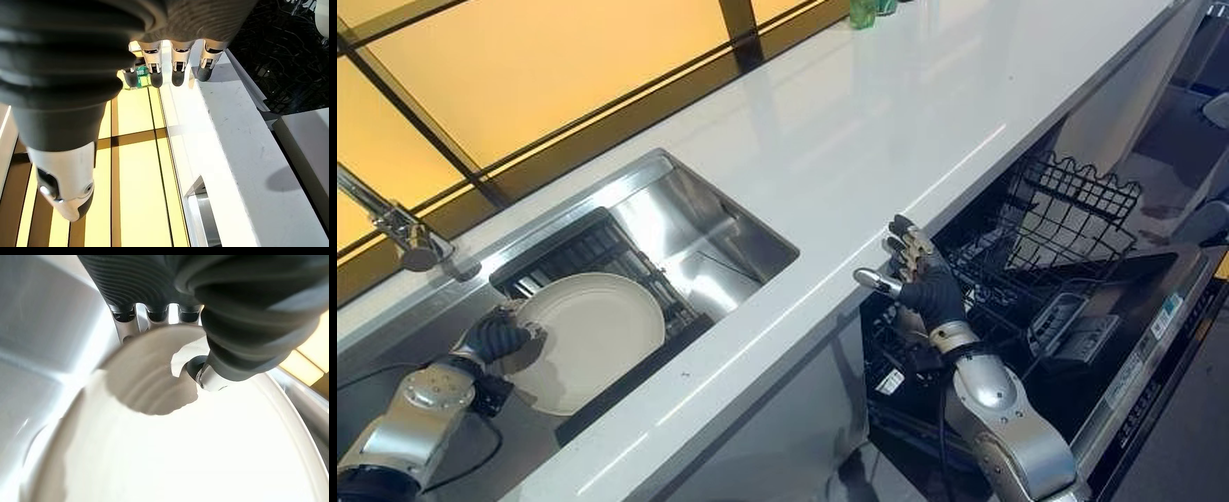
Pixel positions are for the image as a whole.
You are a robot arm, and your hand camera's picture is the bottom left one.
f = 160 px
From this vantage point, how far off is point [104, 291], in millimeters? roughly 90 millimeters
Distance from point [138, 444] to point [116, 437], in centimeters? roughly 2.0 centimeters
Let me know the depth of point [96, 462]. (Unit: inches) roughly 4.5 inches
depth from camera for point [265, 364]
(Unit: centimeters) roughly 7.1 centimeters
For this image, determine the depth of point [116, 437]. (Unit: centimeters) roughly 12.7 centimeters
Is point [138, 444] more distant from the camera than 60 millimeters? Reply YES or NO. YES
